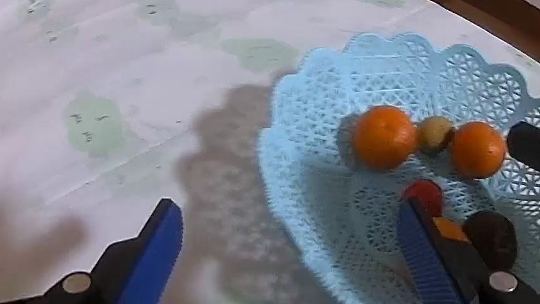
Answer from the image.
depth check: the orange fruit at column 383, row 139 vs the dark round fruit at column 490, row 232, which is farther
the orange fruit
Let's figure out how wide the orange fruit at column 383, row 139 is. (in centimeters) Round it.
4 cm
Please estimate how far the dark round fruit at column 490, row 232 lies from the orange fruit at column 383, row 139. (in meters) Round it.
0.08 m
